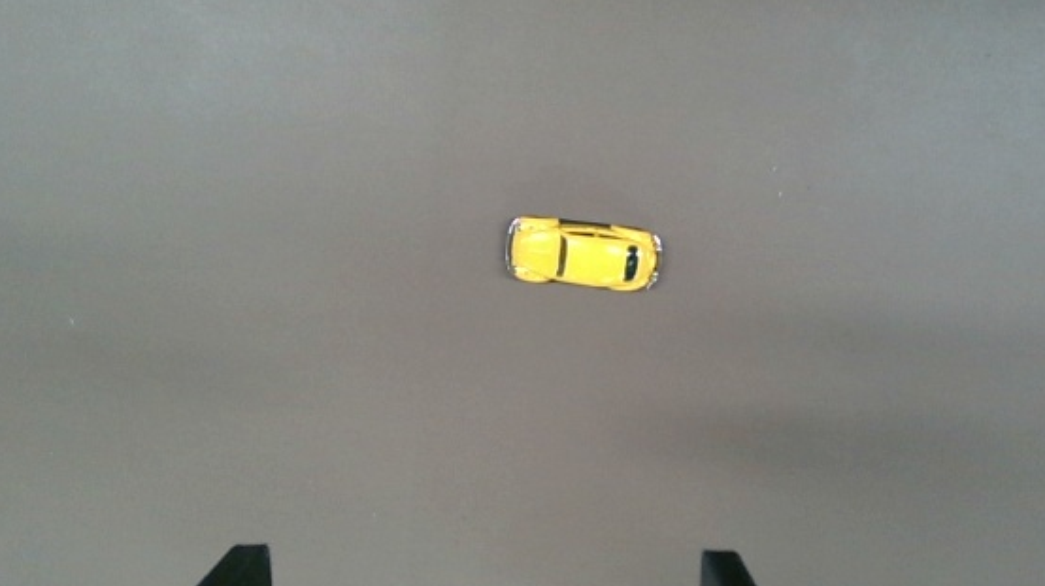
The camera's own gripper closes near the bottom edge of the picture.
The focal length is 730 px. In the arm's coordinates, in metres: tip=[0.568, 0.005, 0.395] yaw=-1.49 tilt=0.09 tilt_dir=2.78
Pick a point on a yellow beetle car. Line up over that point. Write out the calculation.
Yellow beetle car: pixel (549, 249)
Where the gripper would land: (539, 282)
Gap right in the image: about 0.007 m
Gap up in the image: about 0.026 m
Image right, in the arm's axes = (cos(yaw), sin(yaw)) = (cos(-1.49), sin(-1.49)) = (0.081, -0.997)
Image up, in the arm's axes = (-sin(yaw), cos(yaw)) = (0.997, 0.081)
Move = gap right * image right + gap up * image up = 0.007 * (0.081, -0.997) + 0.026 * (0.997, 0.081) = (0.026, -0.005) m
Target = tip + move = (0.568, 0.005) + (0.026, -0.005) = (0.594, 0.000) m
Length of the move = sqrt(0.026^2 + (-0.005)^2) = 0.026 m
Lined up before moving (within 0.02 m)? 0.026 >= 0.02, so no
